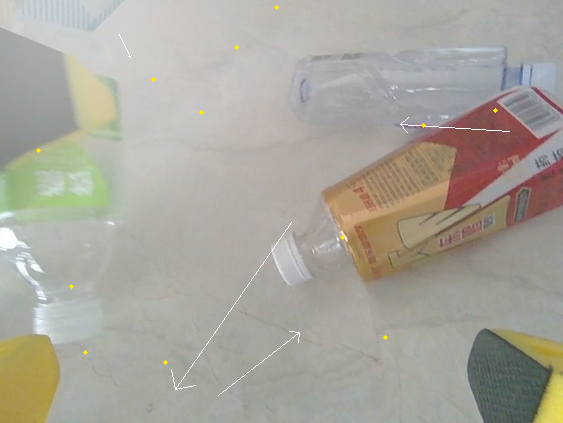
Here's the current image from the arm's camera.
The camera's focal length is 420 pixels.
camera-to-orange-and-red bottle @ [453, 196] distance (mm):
228
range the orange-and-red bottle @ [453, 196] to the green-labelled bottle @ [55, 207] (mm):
197
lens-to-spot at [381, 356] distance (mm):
258
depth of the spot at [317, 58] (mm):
334
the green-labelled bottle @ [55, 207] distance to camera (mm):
174
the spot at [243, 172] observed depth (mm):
373
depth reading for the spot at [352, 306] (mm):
279
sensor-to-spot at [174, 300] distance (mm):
329
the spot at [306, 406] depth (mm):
257
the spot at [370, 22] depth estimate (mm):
415
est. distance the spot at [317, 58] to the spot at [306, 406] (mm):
254
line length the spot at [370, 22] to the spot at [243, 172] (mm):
202
